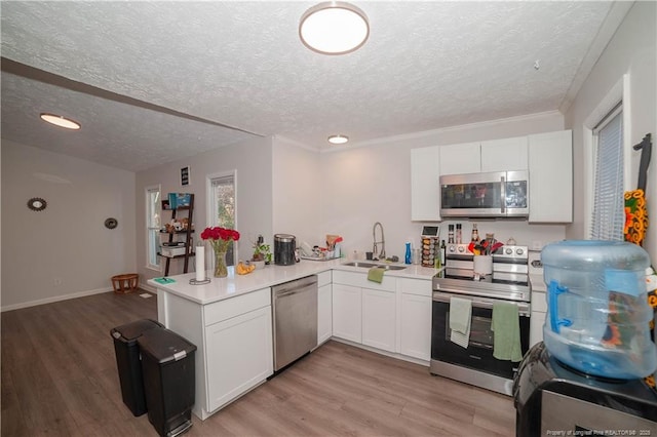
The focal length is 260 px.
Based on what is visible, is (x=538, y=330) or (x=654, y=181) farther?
(x=538, y=330)

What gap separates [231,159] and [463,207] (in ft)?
10.3

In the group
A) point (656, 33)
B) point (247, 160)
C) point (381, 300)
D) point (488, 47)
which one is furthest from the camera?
point (247, 160)

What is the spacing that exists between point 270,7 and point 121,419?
9.81 feet

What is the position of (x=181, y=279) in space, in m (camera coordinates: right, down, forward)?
(-1.35, 0.56, 2.41)

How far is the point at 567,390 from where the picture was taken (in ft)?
3.20

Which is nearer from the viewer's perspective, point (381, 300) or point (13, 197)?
point (381, 300)

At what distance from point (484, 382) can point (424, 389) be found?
50cm

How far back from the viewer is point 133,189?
5910 mm

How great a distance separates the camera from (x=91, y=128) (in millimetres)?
3650

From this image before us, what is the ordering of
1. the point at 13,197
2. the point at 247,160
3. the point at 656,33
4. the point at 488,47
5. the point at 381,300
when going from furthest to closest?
the point at 13,197
the point at 247,160
the point at 381,300
the point at 488,47
the point at 656,33

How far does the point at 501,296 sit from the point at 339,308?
1.67 m

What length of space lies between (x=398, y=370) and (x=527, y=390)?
1.70 meters

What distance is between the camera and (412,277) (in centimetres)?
262

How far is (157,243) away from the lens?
558cm

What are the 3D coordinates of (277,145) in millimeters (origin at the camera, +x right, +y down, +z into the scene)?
(-667, -963, 3441)

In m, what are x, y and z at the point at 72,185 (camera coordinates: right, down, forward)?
(-4.99, -0.65, 5.11)

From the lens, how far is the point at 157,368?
5.78 feet

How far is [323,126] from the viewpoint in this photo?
10.2 ft

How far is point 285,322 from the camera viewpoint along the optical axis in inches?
99.3

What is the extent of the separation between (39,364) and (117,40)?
3.38 meters

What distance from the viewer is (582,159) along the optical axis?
6.93 ft

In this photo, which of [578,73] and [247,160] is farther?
[247,160]
